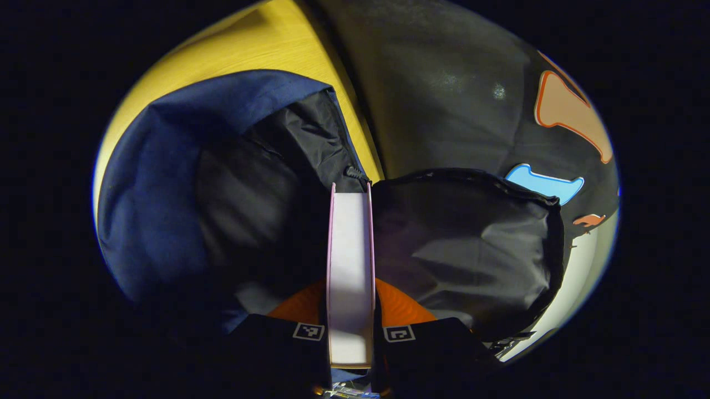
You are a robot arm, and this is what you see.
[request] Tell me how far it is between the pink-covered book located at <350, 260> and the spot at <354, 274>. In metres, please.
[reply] ~0.011 m
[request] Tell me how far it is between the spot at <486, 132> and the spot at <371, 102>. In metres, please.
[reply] ~0.222 m
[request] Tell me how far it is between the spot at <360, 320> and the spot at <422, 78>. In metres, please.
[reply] ~0.318 m
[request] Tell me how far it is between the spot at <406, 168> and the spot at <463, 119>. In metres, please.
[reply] ~0.204 m
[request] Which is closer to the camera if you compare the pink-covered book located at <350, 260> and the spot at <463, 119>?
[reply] The pink-covered book located at <350, 260>
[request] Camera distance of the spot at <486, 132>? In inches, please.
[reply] ~8.7 in
